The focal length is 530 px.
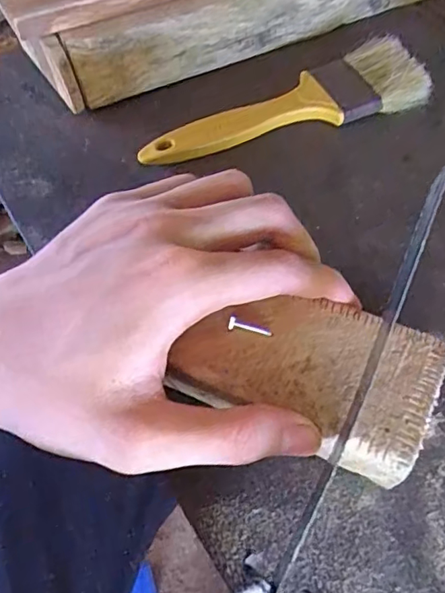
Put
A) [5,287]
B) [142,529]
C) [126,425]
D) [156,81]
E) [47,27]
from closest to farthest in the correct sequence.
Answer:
1. [126,425]
2. [5,287]
3. [47,27]
4. [156,81]
5. [142,529]

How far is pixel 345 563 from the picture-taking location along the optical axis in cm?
19.4

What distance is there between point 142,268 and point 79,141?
15.2 centimetres

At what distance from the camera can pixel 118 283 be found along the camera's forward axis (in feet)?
0.583

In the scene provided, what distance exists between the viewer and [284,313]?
0.693ft

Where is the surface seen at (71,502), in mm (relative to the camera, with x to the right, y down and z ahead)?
(-98, 134, 357)

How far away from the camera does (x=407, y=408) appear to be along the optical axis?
0.190 metres

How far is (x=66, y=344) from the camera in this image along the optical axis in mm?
176

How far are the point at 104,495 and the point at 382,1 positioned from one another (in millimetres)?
386

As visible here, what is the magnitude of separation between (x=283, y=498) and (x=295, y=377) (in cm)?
4.7

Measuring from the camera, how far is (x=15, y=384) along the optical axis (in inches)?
7.10

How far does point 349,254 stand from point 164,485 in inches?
8.12

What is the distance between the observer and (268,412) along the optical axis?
18.5 cm

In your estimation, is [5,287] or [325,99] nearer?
[5,287]

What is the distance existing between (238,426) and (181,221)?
2.92 inches

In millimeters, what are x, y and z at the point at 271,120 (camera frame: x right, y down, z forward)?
(28, -101, 300)

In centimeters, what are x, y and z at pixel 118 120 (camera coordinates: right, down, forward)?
(-6.0, -10.3, 30.8)

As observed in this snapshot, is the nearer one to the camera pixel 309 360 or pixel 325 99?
pixel 309 360

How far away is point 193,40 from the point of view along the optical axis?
1.026 feet

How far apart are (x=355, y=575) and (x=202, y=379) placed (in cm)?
8.7

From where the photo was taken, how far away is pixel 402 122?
1.003ft

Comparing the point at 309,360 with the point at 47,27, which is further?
the point at 47,27

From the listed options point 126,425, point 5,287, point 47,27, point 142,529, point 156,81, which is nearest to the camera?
point 126,425
